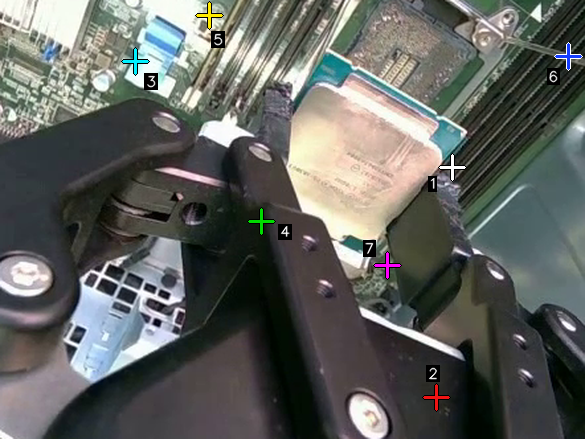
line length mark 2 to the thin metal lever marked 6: 21.3 centimeters.
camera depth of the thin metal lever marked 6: 23.6 centimeters.
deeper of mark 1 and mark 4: Mark 1.
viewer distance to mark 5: 23.9 centimeters.
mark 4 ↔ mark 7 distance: 24.3 centimeters.
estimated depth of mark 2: 8.2 centimeters.
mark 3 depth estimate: 25.0 centimeters.
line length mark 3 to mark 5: 4.3 centimeters.
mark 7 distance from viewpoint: 32.3 centimeters.
